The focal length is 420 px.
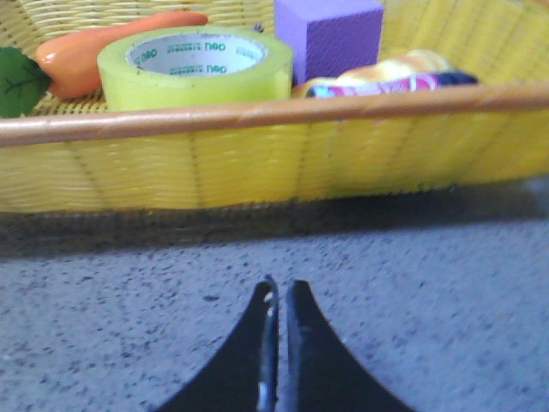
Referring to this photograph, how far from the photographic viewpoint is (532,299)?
0.584 ft

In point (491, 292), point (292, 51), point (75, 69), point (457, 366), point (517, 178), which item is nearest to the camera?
point (457, 366)

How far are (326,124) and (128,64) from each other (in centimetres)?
13.2

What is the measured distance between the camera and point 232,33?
0.929 feet

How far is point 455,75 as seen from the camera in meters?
0.210

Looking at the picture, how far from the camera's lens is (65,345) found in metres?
0.157

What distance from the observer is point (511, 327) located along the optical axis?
16.7 cm

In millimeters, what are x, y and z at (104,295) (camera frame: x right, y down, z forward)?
(-72, 41, 176)

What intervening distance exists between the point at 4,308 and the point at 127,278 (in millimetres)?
47

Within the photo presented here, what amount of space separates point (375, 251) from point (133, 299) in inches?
4.32

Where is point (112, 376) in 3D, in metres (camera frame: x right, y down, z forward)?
(-0.058, 0.063, 0.148)

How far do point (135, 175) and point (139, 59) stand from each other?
11.4 cm

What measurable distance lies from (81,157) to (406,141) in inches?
5.11

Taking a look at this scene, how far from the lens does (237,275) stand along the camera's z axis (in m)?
0.186

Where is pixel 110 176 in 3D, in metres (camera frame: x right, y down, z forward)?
(-0.070, -0.009, 0.176)

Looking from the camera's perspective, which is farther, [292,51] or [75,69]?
[75,69]

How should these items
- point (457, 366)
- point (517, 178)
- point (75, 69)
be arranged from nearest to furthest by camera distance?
point (457, 366) → point (517, 178) → point (75, 69)

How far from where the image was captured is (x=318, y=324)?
8.9cm

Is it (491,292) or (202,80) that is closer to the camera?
(491,292)

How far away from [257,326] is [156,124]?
88 mm

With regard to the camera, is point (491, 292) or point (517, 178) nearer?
point (491, 292)

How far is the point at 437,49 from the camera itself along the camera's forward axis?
1.218 feet

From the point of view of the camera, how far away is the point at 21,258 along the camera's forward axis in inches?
7.55
